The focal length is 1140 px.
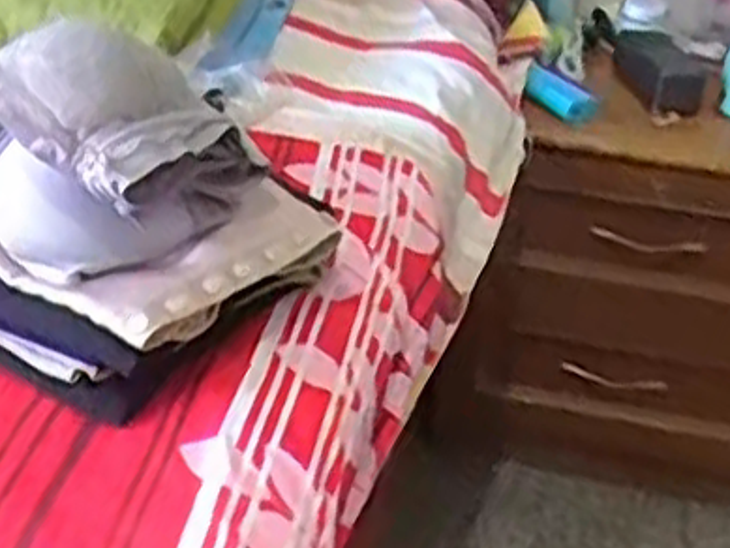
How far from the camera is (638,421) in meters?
1.33

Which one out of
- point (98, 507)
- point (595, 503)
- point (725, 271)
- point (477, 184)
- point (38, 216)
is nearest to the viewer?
point (98, 507)

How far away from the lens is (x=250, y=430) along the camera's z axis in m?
0.67

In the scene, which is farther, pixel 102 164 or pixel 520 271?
pixel 520 271

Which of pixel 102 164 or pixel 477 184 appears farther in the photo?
pixel 477 184

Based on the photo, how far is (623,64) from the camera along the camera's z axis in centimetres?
128.5

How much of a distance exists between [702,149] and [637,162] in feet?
0.24

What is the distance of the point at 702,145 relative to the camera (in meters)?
1.21

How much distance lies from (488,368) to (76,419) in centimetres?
71.5

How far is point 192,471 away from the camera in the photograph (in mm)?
639

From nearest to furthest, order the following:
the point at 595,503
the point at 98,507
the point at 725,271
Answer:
the point at 98,507, the point at 725,271, the point at 595,503

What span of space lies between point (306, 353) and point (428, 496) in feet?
1.86

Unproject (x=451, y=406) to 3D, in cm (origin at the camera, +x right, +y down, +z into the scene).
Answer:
(10.0, 15.4, 132.5)

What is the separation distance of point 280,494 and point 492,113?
582 millimetres

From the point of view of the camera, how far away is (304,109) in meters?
1.03

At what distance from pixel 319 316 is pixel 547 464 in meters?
0.64

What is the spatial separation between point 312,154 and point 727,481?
0.70 metres

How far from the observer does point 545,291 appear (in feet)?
4.12

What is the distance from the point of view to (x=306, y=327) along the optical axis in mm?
776

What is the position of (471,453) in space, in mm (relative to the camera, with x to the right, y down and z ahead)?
(125, 210, 1332)

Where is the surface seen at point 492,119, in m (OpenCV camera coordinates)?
(0.125, -0.152, 1.120)

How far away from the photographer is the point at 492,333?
4.230 feet

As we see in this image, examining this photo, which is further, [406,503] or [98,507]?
[406,503]
